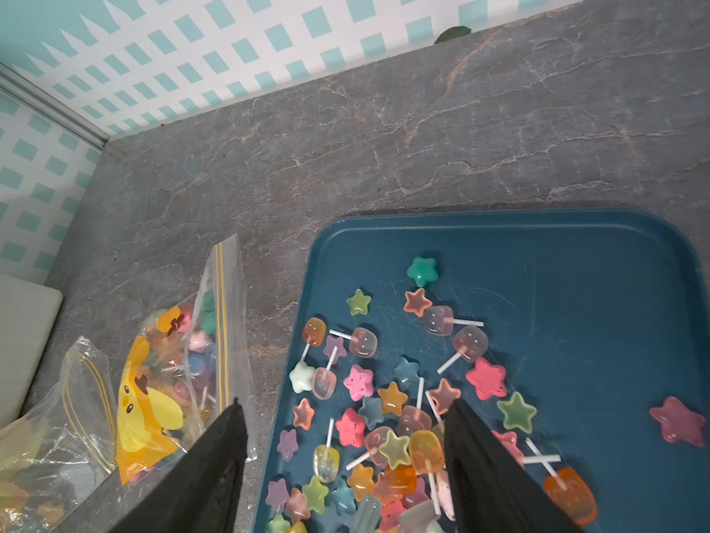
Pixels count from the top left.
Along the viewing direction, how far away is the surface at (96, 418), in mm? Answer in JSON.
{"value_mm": 359}
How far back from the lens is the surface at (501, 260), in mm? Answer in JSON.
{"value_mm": 238}
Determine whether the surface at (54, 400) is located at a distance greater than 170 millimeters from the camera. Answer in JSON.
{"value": true}
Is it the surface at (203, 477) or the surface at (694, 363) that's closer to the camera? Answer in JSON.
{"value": "surface at (203, 477)"}
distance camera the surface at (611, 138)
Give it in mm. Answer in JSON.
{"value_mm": 240}
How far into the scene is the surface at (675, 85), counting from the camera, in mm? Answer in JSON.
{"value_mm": 235}
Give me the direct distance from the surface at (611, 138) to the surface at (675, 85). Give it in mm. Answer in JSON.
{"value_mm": 57}
